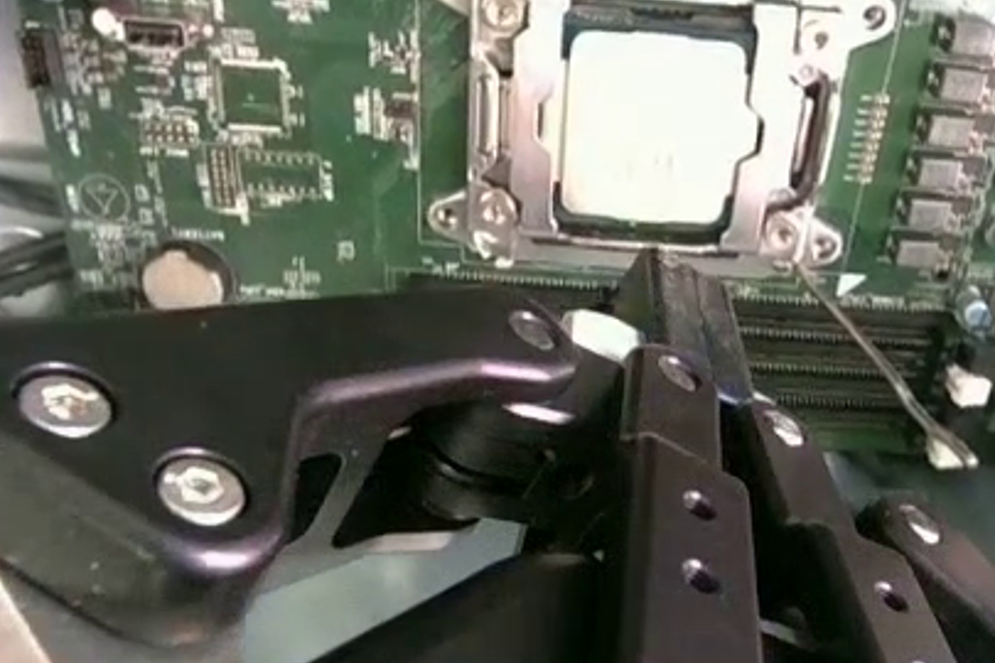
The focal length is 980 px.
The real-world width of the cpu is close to 0.044 m.
